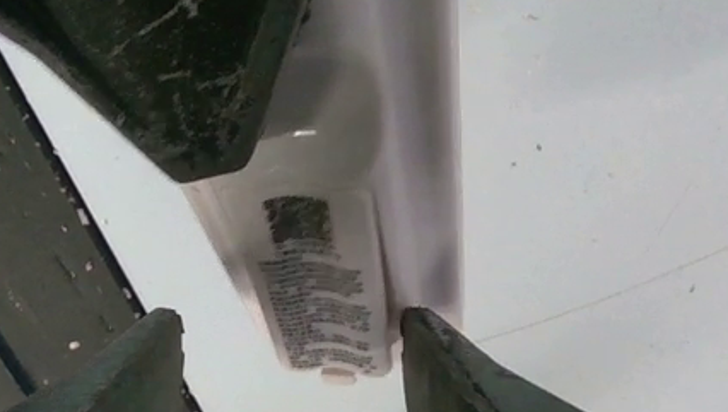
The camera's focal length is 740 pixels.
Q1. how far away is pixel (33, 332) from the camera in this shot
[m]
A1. 0.287 meters.

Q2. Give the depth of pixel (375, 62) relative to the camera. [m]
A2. 0.093 meters.

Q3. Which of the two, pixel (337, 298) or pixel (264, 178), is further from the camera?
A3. Pixel (337, 298).

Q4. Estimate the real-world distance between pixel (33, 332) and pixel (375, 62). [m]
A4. 0.248 meters.

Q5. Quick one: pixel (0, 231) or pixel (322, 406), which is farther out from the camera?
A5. Pixel (322, 406).

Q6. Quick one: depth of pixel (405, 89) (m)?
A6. 0.100 meters.

